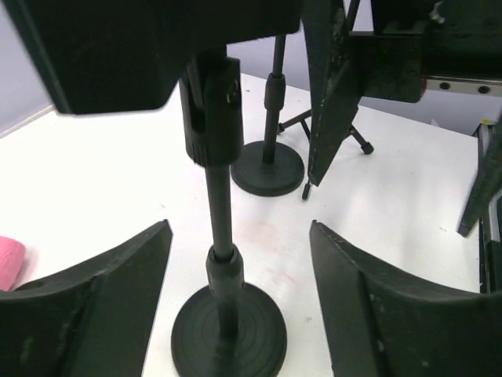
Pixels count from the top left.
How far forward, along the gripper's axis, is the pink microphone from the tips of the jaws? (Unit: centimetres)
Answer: 7.5 centimeters
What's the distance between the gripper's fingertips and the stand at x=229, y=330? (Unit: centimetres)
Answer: 16.4 centimeters
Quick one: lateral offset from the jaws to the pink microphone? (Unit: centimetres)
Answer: left: 24.3 centimeters
